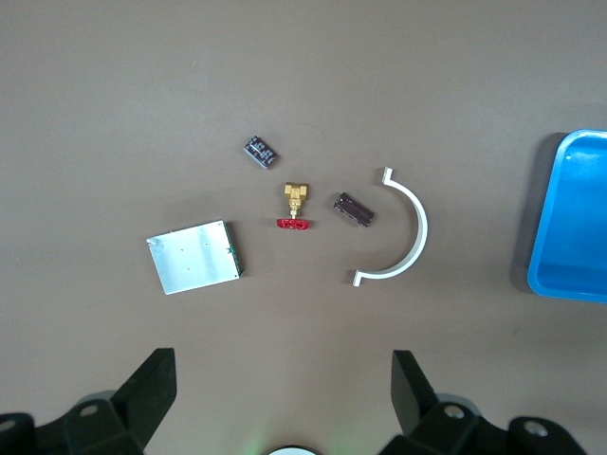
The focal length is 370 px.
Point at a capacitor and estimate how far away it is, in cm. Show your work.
Position in the image: (354, 209)
Endpoints: (336, 198), (371, 222)
Apparent span = √((371 − 336)² + (222 − 198)²) = 42 px
Actual span ≈ 6.6 cm
Distance = focal length × actual span / apparent span = 370 × 6.6 / 42 = 58.1 cm
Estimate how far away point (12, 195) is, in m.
0.620
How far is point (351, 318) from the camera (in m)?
0.642
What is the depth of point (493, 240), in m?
0.606
